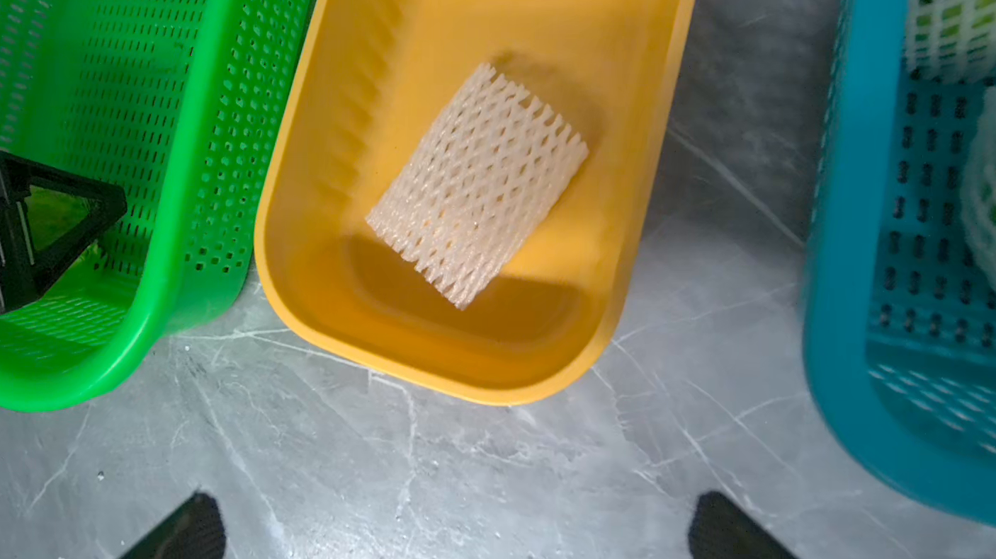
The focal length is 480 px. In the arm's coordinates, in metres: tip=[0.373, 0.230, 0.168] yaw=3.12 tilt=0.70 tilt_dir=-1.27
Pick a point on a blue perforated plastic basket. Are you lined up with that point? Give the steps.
Blue perforated plastic basket: at (832, 275)
Going straight down, the gripper lands at: (524, 417)
Offset right in the picture ≈ 0.093 m
Offset up in the picture ≈ 0.049 m
Picture right, in the arm's axes = (cos(yaw), sin(yaw)) = (cos(3.12), sin(3.12)) = (-1.000, 0.022)
Picture up, in the arm's axes = (-sin(yaw), cos(yaw)) = (-0.022, -1.000)
Move = offset right × picture right + offset up × picture up = 0.093 × (-1.000, 0.022) + 0.049 × (-0.022, -1.000) = (-0.094, -0.047) m
Target = tip + move = (0.373, 0.230) + (-0.094, -0.047) = (0.279, 0.183) m
Length of the move = √((-0.094)² + (-0.047)²) = 0.105 m
Lined up (within 0.02 m)? 0.105 ≥ 0.02, so no
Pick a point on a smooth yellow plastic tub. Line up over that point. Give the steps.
Smooth yellow plastic tub: at (301, 129)
Going straight down, the gripper lands at: (524, 417)
Offset right in the picture ≈ -0.093 m
Offset up in the picture ≈ 0.125 m
Picture right, in the arm's axes = (cos(yaw), sin(yaw)) = (cos(3.12), sin(3.12)) = (-1.000, 0.022)
Picture up, in the arm's axes = (-sin(yaw), cos(yaw)) = (-0.022, -1.000)
Move = offset right × picture right + offset up × picture up = -0.093 × (-1.000, 0.022) + 0.125 × (-0.022, -1.000) = (0.090, -0.127) m
Target = tip + move = (0.373, 0.230) + (0.090, -0.127) = (0.463, 0.103) m
Length of the move = √(0.090² + (-0.127)²) = 0.156 m
Lined up before moving (within 0.02 m)? 0.156 ≥ 0.02, so no
